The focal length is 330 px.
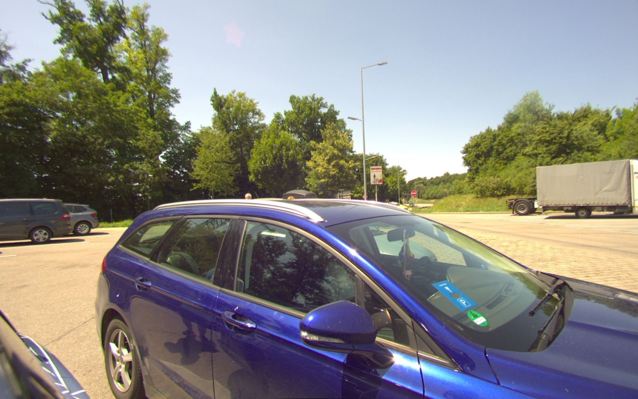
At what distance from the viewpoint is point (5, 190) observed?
67.6 ft

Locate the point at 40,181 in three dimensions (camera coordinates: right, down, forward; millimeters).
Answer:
(-20160, -1189, 24386)

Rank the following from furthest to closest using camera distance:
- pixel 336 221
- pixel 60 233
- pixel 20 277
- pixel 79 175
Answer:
pixel 79 175
pixel 60 233
pixel 20 277
pixel 336 221

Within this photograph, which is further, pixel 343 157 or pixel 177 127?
pixel 177 127

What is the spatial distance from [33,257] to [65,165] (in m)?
18.7

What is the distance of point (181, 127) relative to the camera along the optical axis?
4330 cm

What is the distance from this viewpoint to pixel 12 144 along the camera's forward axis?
70.9ft

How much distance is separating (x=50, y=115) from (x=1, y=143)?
22.8ft

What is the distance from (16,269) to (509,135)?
177ft

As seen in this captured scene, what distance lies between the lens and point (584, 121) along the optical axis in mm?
39264

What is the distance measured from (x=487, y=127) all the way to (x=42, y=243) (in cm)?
5146

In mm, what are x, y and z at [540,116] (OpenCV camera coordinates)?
(28603, -10026, 41927)

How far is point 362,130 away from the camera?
1072 inches

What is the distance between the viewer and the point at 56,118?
2528 centimetres

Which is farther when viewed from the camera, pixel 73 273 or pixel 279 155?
pixel 279 155

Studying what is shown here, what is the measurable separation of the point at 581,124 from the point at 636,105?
6.01 m

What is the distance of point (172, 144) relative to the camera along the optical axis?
131ft

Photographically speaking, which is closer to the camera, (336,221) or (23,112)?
(336,221)

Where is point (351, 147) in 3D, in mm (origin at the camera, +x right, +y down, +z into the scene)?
(2720, -3602, 24092)

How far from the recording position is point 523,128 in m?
44.0

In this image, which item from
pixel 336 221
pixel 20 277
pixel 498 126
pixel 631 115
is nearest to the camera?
pixel 336 221

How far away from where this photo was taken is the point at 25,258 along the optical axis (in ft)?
30.6

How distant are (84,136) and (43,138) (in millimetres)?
3015
